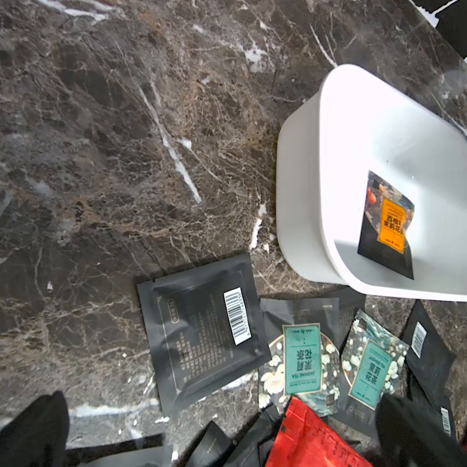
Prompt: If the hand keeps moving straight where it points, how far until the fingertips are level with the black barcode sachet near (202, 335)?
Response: Around 9.6 centimeters

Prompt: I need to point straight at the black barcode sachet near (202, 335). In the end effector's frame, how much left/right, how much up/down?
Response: 1.9 centimeters left, 6.3 centimeters down

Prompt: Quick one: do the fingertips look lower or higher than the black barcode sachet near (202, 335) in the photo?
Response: Lower

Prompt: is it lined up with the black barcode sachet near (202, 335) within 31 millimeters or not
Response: Nope

